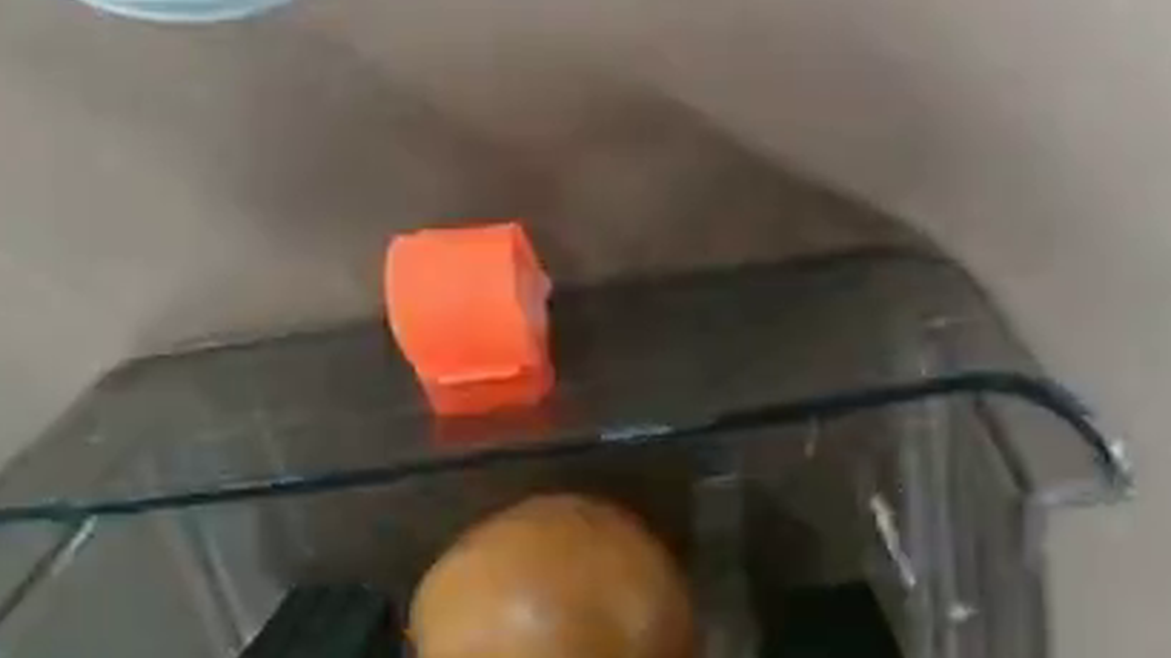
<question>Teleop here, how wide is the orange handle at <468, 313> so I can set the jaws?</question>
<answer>0.018 metres</answer>
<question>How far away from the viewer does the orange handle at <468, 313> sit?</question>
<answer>0.120 metres</answer>
